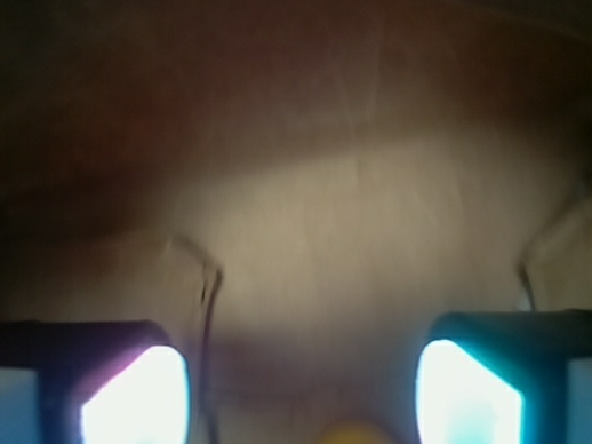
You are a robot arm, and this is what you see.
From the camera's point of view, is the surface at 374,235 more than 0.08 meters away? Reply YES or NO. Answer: YES
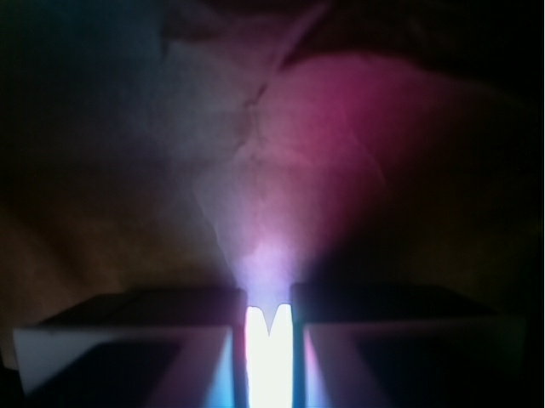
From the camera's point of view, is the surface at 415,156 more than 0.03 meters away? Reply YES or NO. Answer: YES
